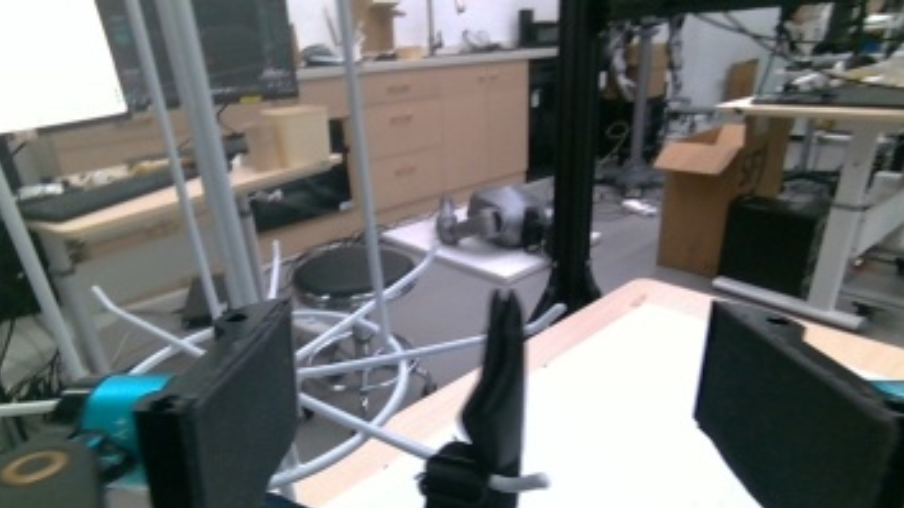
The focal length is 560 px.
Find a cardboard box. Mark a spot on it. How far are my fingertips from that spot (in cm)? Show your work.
Where the fingertips would meet: at (491, 342), depth ≈ 11.4 cm
Cardboard box: at (721, 164), depth ≈ 201.1 cm
Forward = object depth − fingertip depth = 201.1 − 11.4 = 189.7 cm
Right of the fingertips ≈ 99.9 cm
Down from the fingertips ≈ -52.3 cm
Distance = √(forward² + right² + down²) = √(189.7² + 99.9² + (-52.3)²) = 220.7 cm
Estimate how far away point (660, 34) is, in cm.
335.6
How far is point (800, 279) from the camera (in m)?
1.94
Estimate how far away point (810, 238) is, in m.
1.88
